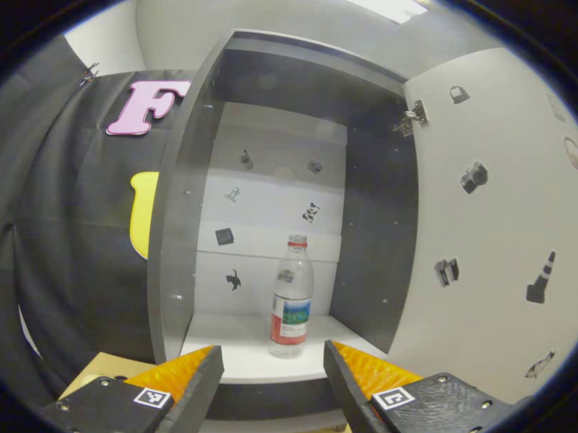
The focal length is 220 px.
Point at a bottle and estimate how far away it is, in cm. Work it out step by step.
Position in the image: (292, 302)
Endpoints: (274, 293), (311, 299)
Size in the image = √((311 − 274)² + (299 − 293)²) = 37 px
Actual size ≈ 6.1 cm
Depth = focal length × actual size / size in the image = 220 × 6.1 / 37 = 36.3 cm
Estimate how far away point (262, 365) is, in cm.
31.1
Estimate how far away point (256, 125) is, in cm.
56.0
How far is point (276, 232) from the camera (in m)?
0.58
